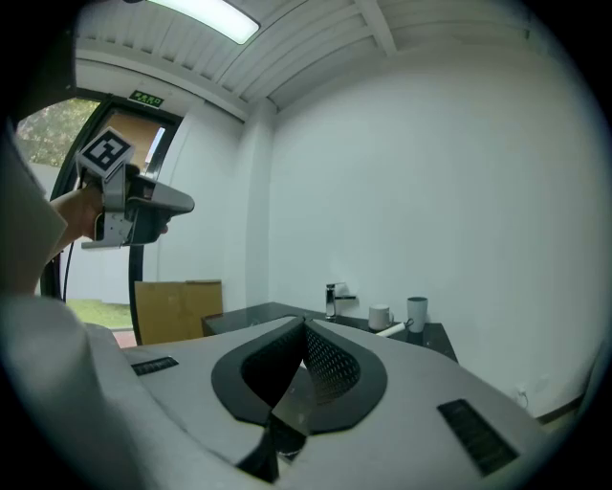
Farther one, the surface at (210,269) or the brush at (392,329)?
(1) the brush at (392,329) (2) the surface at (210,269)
2

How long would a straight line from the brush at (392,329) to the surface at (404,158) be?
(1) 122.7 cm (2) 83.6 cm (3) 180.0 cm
2

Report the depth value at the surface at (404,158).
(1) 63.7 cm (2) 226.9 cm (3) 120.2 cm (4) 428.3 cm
1

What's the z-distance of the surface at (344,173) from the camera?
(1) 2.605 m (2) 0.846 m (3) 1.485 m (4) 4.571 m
2

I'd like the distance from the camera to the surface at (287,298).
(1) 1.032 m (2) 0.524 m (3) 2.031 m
1

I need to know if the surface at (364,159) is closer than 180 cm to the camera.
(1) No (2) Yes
2

